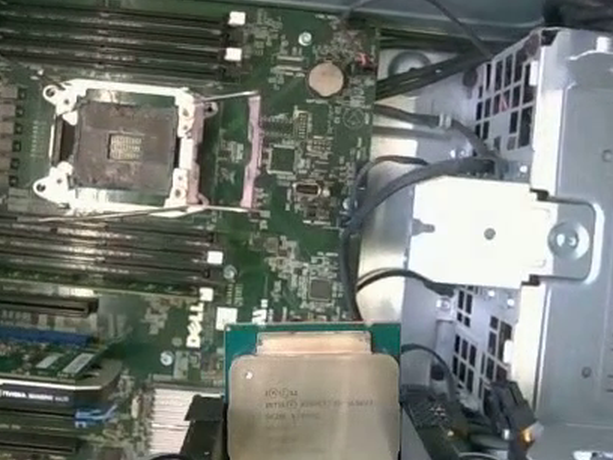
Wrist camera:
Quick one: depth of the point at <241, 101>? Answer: about 34.9 cm
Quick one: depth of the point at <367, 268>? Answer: about 37.1 cm
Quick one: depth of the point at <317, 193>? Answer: about 34.3 cm
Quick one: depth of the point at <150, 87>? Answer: about 34.5 cm
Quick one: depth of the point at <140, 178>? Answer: about 34.5 cm
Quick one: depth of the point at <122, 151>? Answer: about 34.3 cm
